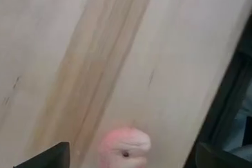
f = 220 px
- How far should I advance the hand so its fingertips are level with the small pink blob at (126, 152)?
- 1.9 inches
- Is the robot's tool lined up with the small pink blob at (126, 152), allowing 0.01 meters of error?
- no
